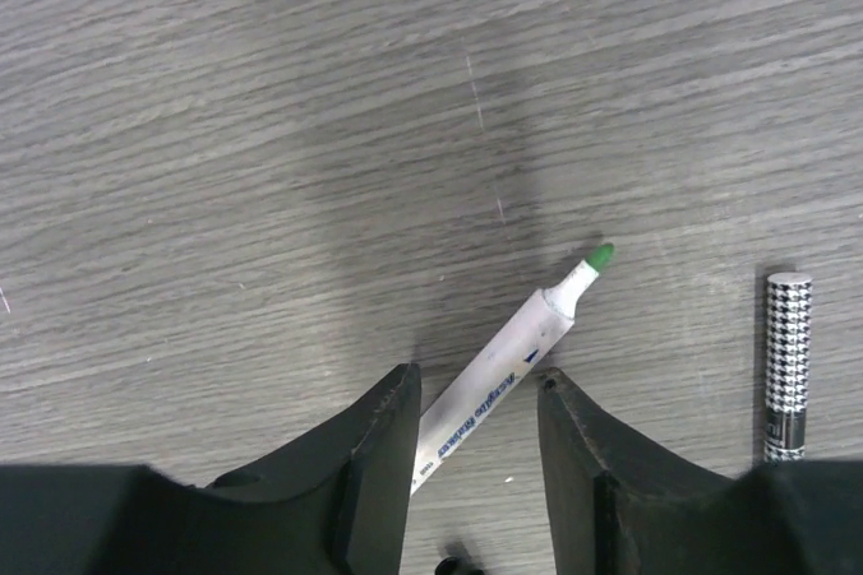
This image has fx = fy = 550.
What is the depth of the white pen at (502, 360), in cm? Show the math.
Actual size ≈ 1.3 cm
Opposite edges: (486, 346), (523, 379)
Apparent size = √((523 − 486)² + (379 − 346)²) = 50 px
Depth = focal length × actual size / apparent size = 550 × 1.3 / 50 = 14.3 cm
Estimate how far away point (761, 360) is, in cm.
14.6
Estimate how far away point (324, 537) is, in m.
0.063
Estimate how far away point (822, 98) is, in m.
0.125
